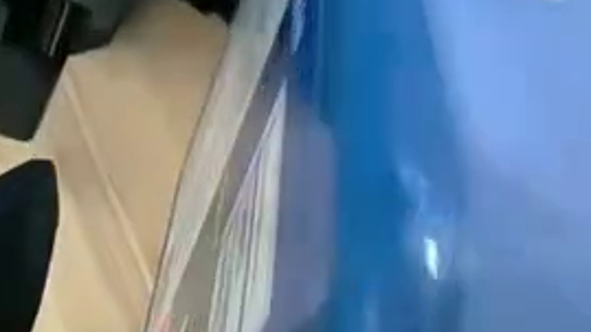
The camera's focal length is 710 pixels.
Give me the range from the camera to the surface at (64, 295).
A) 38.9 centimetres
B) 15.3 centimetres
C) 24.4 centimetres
A
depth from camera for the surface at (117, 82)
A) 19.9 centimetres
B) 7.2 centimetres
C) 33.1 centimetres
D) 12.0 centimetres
C
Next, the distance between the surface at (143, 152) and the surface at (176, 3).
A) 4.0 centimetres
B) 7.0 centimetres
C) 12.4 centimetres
B
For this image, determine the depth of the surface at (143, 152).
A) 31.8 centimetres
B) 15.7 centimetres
A
